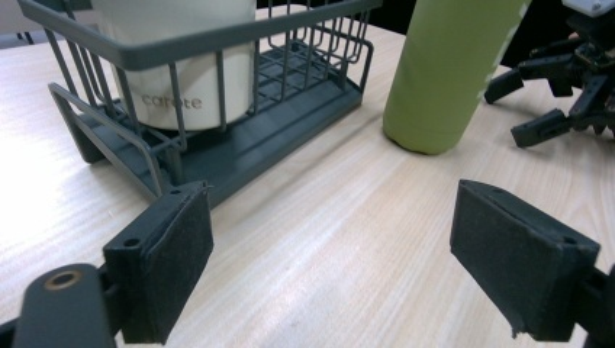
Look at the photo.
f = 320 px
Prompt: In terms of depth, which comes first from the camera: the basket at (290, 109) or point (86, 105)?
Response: Point (86, 105) is closer.

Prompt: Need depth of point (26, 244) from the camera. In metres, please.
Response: About 0.163 m from the camera.

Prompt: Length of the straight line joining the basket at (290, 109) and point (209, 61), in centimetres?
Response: They're about 11.3 cm apart.

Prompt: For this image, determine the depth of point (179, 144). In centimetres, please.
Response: I'd say 16.6 cm.

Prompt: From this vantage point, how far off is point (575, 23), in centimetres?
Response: The depth is 28.9 cm.

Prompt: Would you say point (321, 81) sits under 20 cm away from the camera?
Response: no

